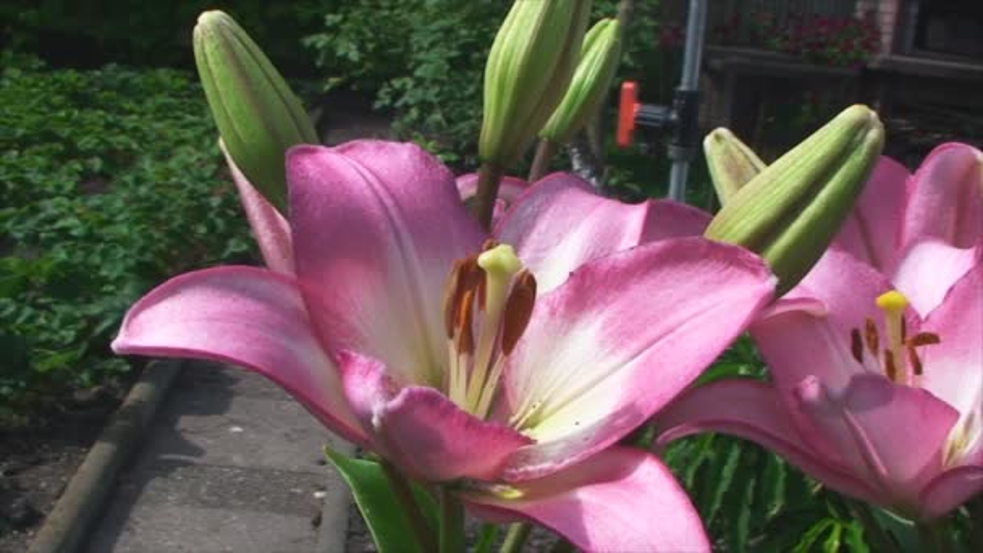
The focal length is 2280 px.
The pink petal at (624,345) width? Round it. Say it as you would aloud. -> four centimetres
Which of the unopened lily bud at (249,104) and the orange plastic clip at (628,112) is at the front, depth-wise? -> the unopened lily bud
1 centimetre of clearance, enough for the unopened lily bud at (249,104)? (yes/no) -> no
